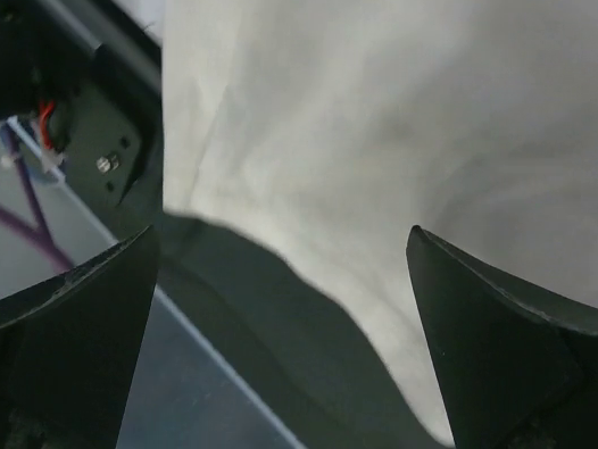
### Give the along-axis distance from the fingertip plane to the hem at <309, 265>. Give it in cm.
2.2 cm.

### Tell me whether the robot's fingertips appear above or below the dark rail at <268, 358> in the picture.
Above.

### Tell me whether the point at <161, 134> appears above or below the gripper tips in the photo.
Above.

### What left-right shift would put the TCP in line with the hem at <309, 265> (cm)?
1.2 cm right.

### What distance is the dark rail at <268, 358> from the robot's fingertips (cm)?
13.8 cm.

